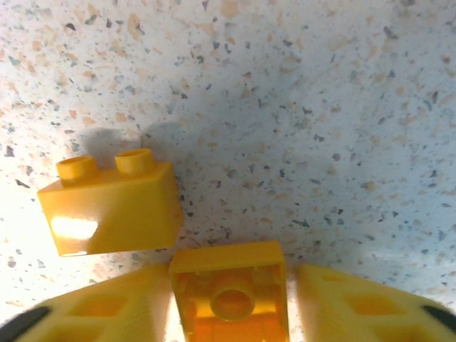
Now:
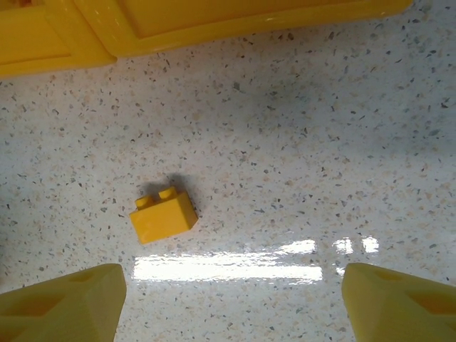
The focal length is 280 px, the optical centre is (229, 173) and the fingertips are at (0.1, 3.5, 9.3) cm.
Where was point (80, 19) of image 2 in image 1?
out of view
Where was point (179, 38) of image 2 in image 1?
out of view
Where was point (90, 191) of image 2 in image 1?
out of view
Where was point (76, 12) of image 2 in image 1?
out of view
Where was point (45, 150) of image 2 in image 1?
out of view
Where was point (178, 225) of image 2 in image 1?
[149, 232]
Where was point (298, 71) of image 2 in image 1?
out of view
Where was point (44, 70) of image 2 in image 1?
out of view
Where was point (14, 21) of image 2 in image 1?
out of view
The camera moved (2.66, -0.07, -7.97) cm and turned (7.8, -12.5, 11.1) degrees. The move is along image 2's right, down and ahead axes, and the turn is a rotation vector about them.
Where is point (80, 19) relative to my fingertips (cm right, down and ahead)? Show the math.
Same point in image 1: out of view, so can't triangulate
Estimated depth ≈ 10.2 cm
Right of the camera = (x - centre x) * depth / focal length = (80 - 229) * 10.2 / 280 = -5.4 cm
Down from the camera = (y - centre y) * depth / focal length = (19 - 173) * 10.2 / 280 = -5.6 cm
Offset = (right, down, depth) - fingertips = (-5.4, -5.6, 10.2) - (0.1, 3.5, 9.3) = (-5.5, -9.1, 0.9) cm
Between the fingers? no
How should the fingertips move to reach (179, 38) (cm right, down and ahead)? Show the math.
Same point in image 1: out of view, so can't triangulate
Estimated depth ≈ 11.0 cm
Right of the camera = (x - centre x) * depth / focal length = (179 - 229) * 11.0 / 280 = -2.0 cm
Down from the camera = (y - centre y) * depth / focal length = (38 - 173) * 11.0 / 280 = -5.3 cm
Offset = (right, down, depth) - fingertips = (-2.0, -5.3, 11.0) - (0.1, 3.5, 9.3) = (-2.1, -8.8, 1.7) cm
Between the fingers? no
